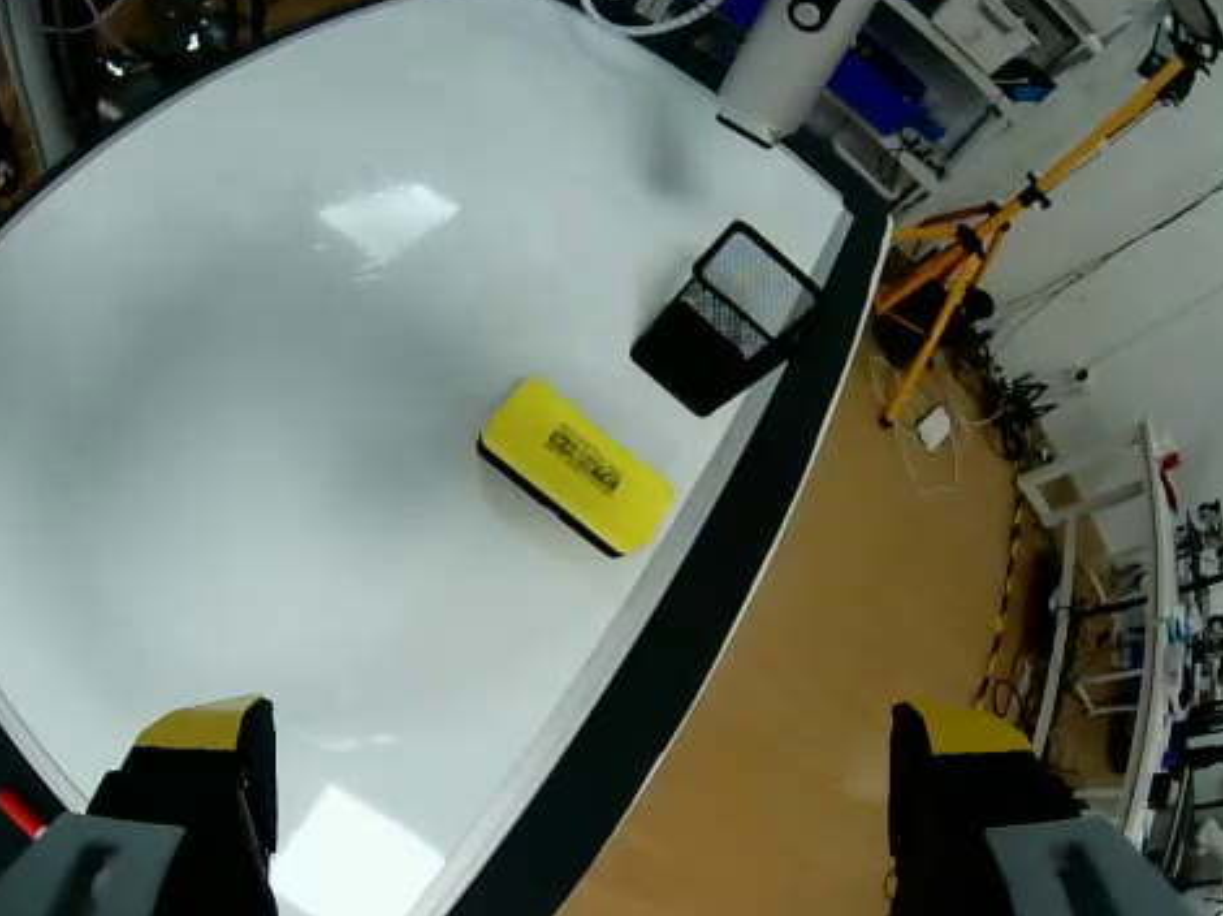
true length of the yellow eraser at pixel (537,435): 109 mm.
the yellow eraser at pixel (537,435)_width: 52 mm.
